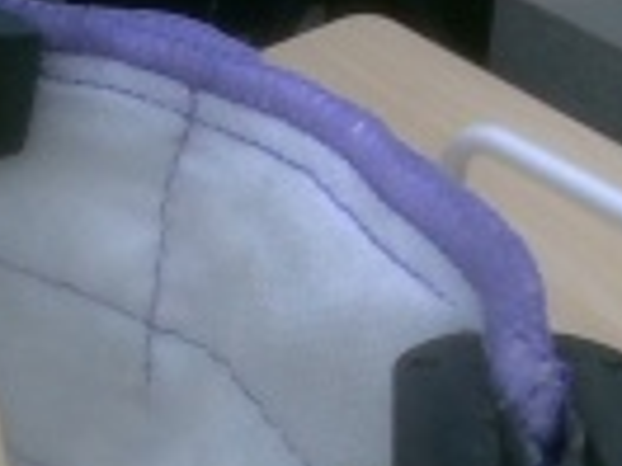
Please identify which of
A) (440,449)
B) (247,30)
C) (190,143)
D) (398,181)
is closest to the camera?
(440,449)

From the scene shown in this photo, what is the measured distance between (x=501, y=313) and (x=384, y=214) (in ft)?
0.076

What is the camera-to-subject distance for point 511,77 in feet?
6.004

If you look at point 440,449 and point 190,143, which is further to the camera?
point 190,143

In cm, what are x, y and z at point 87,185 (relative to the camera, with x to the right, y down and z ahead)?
(-3.1, -0.6, 14.9)

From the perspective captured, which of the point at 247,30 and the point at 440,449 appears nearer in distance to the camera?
the point at 440,449

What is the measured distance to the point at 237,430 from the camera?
14.4 centimetres

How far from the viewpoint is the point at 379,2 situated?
168.0cm

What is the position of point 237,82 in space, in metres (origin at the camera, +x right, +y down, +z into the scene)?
(-0.008, -0.018, 0.128)

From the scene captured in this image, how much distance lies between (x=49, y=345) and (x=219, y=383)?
0.039 meters

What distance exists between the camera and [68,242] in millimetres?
157

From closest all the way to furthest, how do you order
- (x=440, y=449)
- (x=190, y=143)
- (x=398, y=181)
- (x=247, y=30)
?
(x=440, y=449)
(x=398, y=181)
(x=190, y=143)
(x=247, y=30)

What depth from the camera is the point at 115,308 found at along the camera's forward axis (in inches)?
6.18

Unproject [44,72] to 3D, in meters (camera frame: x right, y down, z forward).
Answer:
(-0.035, -0.021, 0.144)

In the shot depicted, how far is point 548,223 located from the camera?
0.535m

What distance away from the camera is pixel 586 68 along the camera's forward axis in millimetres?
1843

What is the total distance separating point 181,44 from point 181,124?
0.033ft

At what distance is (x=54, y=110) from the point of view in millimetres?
146

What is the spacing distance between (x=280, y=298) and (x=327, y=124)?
0.023 m

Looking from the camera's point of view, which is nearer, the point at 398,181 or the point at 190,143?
the point at 398,181

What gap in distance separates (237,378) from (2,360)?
56 millimetres

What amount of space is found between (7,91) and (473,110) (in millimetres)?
500

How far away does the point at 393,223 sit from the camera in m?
0.115
